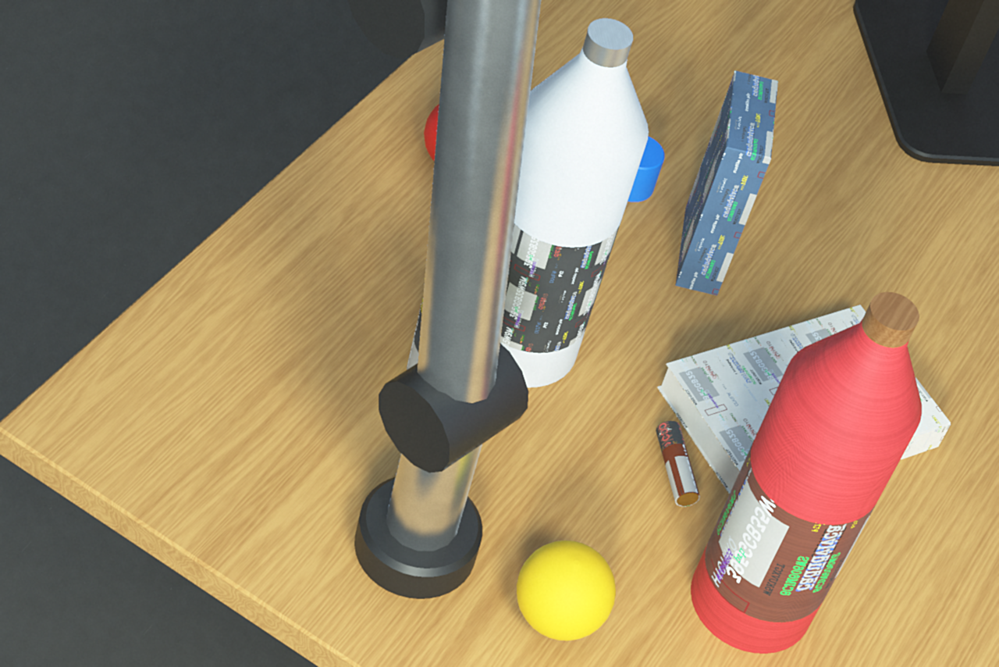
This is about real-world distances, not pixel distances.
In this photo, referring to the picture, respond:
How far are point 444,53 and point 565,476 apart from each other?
46.5 cm

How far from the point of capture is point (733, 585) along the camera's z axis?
135.2cm

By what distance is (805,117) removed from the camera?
1.77 metres

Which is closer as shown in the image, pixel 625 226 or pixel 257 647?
pixel 625 226

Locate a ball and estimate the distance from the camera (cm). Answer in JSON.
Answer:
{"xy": [566, 590], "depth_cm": 132.3}

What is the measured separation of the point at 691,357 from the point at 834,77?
16.23 inches

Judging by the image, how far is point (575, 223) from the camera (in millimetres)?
1377

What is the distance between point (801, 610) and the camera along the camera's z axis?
135.6 cm

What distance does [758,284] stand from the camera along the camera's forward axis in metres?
1.62

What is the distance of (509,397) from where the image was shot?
1260 millimetres

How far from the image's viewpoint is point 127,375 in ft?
4.75

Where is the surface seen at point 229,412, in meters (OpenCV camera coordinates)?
(-0.193, 0.057, 1.444)

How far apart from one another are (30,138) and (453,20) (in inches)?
57.54

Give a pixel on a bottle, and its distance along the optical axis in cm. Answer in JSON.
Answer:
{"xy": [570, 200], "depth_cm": 136.0}

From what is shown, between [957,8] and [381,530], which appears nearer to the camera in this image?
[381,530]

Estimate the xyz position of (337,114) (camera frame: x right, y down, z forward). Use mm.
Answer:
(-204, -275, 2538)

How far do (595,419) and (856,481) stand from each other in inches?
11.78

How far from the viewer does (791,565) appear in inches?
51.63

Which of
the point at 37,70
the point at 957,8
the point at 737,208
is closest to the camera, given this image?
the point at 737,208
